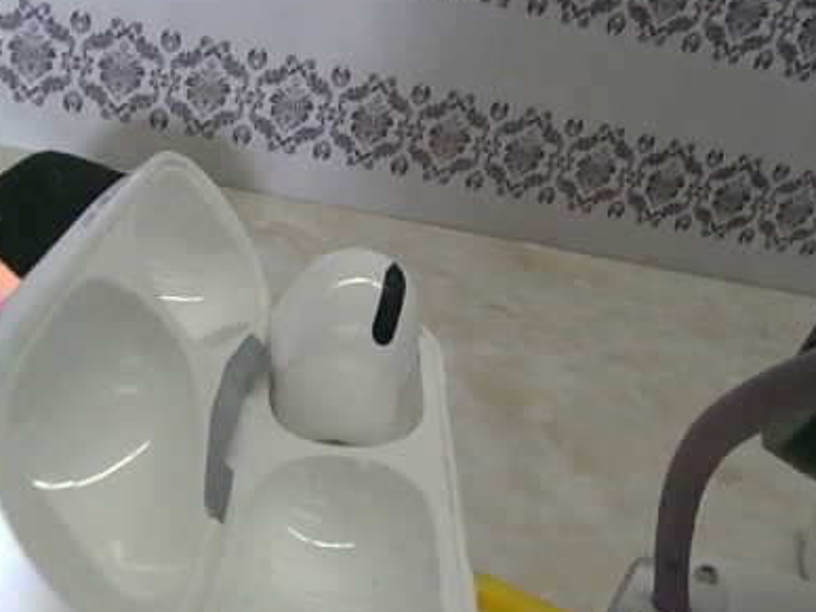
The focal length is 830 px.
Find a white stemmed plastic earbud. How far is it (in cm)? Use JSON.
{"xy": [348, 320], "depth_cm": 8.2}
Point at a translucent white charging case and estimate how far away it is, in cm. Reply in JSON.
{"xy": [114, 495], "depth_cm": 6.1}
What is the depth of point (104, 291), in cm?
6.8
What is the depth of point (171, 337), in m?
0.074
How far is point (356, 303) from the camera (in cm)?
8.3
